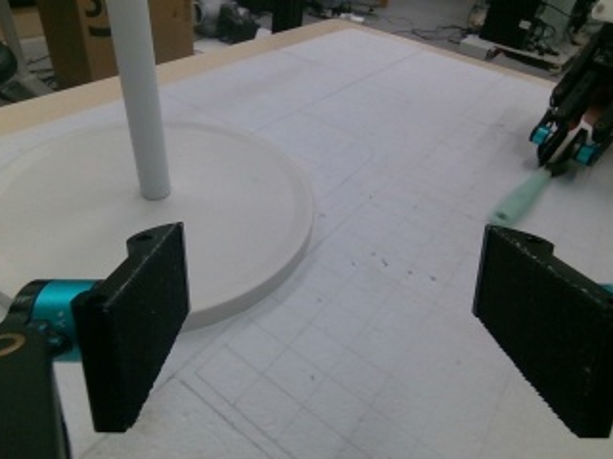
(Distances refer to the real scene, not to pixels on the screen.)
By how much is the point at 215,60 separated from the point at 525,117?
1.214 ft

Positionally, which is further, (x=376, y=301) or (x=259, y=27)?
(x=259, y=27)

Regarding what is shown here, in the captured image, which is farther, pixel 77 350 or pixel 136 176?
pixel 136 176

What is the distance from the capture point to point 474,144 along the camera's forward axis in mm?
410

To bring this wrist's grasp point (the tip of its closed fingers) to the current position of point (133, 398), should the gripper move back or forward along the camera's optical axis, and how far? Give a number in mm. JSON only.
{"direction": "back", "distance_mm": 41}

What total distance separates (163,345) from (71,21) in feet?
5.54

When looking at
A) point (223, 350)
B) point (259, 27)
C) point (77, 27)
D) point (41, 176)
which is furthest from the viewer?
point (259, 27)

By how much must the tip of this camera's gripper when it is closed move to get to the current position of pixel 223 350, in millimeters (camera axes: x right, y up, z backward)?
(-46, -52, -88)

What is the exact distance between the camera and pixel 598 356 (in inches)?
2.69

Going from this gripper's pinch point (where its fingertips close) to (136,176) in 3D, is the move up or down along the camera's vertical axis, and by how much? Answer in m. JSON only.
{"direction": "up", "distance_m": 0.044}

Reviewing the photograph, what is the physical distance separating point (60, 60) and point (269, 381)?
5.866 feet

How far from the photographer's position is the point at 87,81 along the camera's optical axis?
1.51 meters

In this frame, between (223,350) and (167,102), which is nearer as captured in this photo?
(223,350)

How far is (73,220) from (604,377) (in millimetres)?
258

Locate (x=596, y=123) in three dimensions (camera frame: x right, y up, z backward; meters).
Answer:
(0.243, 0.089, -0.355)

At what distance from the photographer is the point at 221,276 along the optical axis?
0.739ft

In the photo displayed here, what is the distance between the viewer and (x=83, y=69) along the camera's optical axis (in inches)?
58.90

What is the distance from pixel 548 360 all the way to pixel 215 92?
413mm

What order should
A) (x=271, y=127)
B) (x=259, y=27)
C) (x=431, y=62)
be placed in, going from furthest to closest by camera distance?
(x=259, y=27), (x=431, y=62), (x=271, y=127)

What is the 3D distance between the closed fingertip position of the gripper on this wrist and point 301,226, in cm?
15.3

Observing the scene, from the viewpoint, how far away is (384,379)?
7.95 inches

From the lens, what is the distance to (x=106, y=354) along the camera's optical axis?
6.8 cm

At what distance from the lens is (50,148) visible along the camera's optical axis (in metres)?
0.30

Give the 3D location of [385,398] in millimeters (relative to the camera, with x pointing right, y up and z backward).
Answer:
(37, -79, -195)

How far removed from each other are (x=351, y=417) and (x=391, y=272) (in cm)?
9.9

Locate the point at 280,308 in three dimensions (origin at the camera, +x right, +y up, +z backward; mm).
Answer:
(-14, -43, -226)

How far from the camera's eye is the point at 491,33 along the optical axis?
2.52 meters
